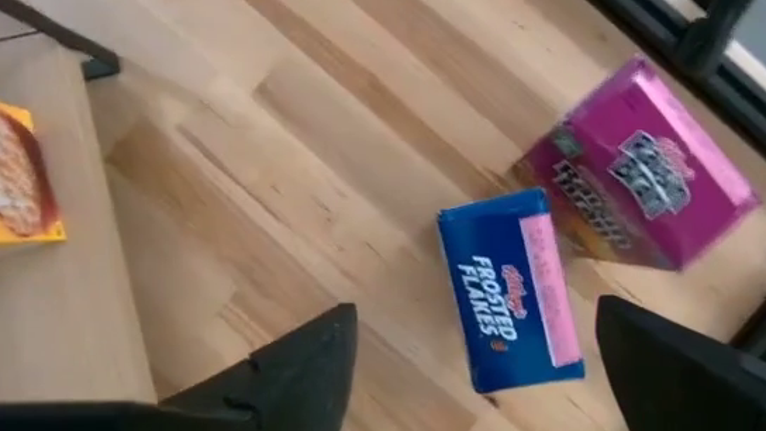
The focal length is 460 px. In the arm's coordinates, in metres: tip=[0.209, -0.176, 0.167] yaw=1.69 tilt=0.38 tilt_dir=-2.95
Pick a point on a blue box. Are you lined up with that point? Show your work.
Blue box: at (513, 307)
Spot straight below the gripper: (472, 292)
Error right in the image ≈ 0.014 m
Error up in the image ≈ -0.005 m
Image right, in the arm's axes = (cos(yaw), sin(yaw)) = (cos(1.69), sin(1.69)) = (-0.119, 0.993)
Image up, in the arm's axes = (-sin(yaw), cos(yaw)) = (-0.993, -0.119)
Move = error right × image right + error up × image up = 0.014 × (-0.119, 0.993) + (-0.005) × (-0.993, -0.119) = (0.003, 0.014) m
Goal = tip + move = (0.209, -0.176) + (0.003, 0.014) = (0.212, -0.162) m
Length of the move = √(0.003² + 0.014²) = 0.014 m
Lined up (within 0.02 m)? 0.014 < 0.02, so yes
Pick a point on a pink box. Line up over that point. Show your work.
Pink box: at (639, 166)
Spot straight below the gripper: (472, 292)
Error right in the image ≈ 0.059 m
Error up in the image ≈ 0.045 m
Image right, in the arm's axes = (cos(yaw), sin(yaw)) = (cos(1.69), sin(1.69)) = (-0.119, 0.993)
Image up, in the arm's axes = (-sin(yaw), cos(yaw)) = (-0.993, -0.119)
Move = error right × image right + error up × image up = 0.059 × (-0.119, 0.993) + 0.045 × (-0.993, -0.119) = (-0.052, 0.053) m
Goal = tip + move = (0.209, -0.176) + (-0.052, 0.053) = (0.157, -0.123) m
Length of the move = √((-0.052)² + 0.053²) = 0.074 m
Lined up already (within 0.02 m)? 0.074 ≥ 0.02, so no
